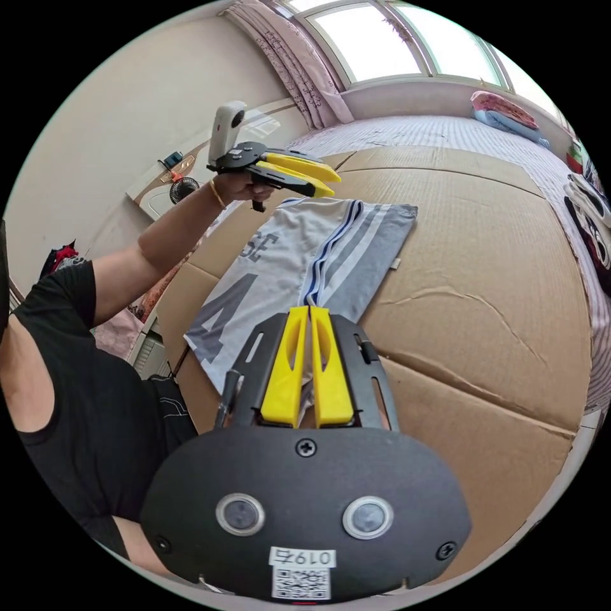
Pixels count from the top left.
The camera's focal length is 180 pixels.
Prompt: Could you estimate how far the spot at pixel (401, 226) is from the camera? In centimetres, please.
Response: Approx. 31.1 cm.

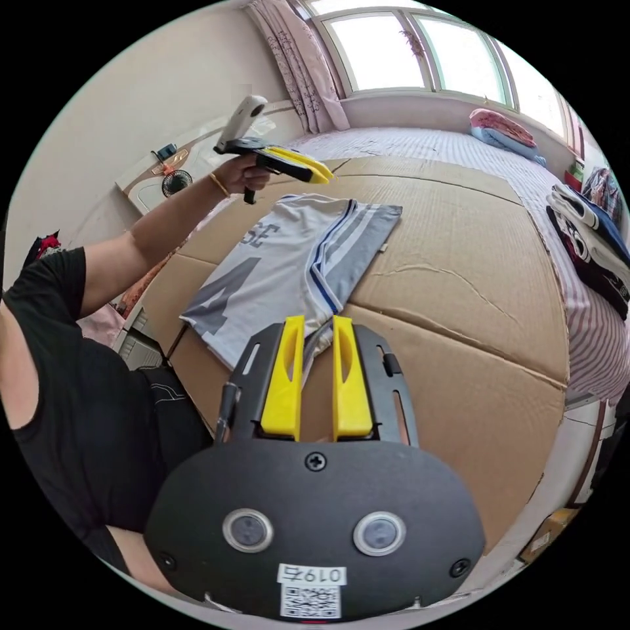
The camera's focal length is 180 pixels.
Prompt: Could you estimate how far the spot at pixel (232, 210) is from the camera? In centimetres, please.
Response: Approx. 85.2 cm.

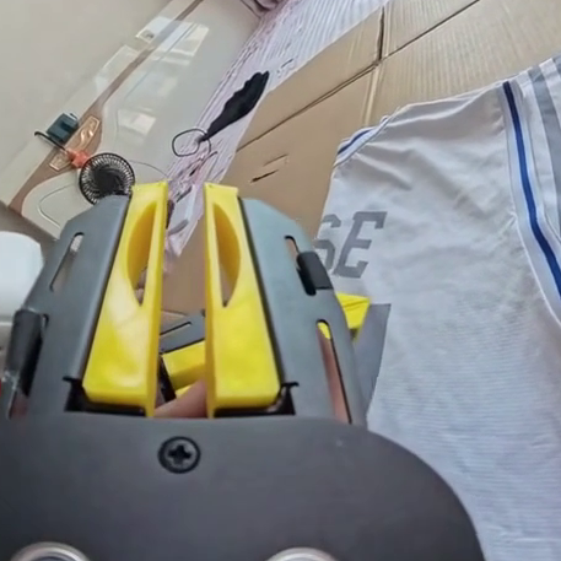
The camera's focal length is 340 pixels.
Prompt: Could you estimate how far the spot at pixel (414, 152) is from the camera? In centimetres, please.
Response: Approx. 44.9 cm.

